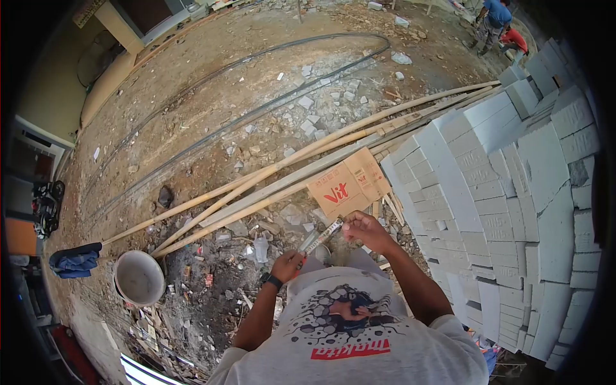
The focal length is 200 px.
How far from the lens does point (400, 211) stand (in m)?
1.497

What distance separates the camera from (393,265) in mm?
419

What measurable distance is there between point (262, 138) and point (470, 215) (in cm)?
173.4

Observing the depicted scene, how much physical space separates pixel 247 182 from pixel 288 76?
4.077 ft

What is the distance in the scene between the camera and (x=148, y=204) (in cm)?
166.4

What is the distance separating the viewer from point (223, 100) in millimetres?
1816

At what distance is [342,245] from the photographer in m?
1.423

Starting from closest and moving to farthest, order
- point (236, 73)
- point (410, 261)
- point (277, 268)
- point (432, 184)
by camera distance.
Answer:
1. point (410, 261)
2. point (277, 268)
3. point (432, 184)
4. point (236, 73)

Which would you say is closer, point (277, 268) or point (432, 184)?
point (277, 268)

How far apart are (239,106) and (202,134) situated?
1.580ft

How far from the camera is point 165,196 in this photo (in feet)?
5.269

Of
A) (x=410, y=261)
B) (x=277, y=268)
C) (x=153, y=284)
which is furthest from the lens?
(x=153, y=284)

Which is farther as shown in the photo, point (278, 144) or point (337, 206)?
point (278, 144)

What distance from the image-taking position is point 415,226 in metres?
1.378

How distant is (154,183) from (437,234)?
2.724 m

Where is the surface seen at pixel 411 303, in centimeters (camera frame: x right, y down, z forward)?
(25.4, 26.2, 38.3)

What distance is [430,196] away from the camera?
101.1cm

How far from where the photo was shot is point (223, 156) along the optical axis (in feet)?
5.758

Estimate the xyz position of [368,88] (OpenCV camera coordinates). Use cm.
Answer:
(61.2, -109.9, 172.1)

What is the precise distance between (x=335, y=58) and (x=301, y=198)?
1613mm

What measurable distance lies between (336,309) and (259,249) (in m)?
1.144

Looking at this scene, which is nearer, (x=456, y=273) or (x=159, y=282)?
(x=456, y=273)

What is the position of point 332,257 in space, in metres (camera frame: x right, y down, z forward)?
(0.173, 0.435, 1.352)
